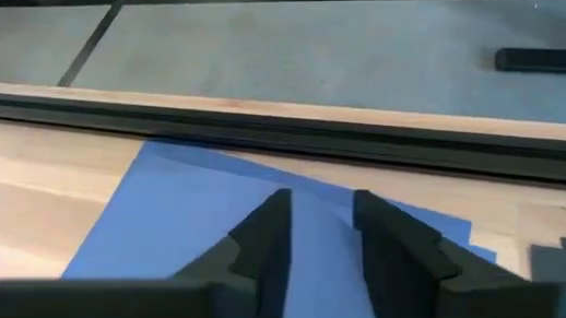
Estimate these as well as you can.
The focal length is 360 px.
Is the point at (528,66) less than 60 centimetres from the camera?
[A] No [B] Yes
A
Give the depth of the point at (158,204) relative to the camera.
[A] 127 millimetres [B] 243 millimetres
B
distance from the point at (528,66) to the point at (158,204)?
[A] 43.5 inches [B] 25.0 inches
A
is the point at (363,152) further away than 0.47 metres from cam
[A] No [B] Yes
A
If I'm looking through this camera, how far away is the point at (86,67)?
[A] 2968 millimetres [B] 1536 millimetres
B
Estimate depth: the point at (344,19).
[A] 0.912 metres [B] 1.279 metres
B
